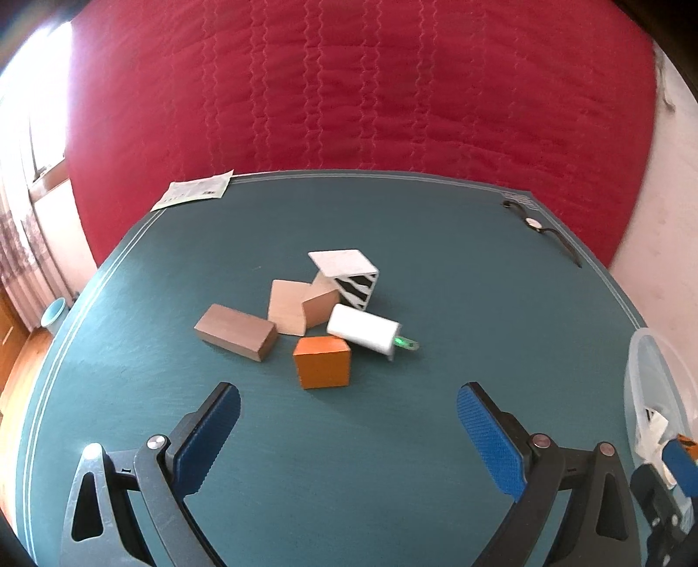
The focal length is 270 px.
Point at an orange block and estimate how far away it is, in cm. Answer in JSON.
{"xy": [323, 359], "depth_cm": 14.7}
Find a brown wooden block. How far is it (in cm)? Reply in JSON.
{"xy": [236, 331], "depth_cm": 17.9}
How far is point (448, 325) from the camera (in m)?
0.209
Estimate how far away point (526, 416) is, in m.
0.152
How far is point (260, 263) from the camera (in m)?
0.255
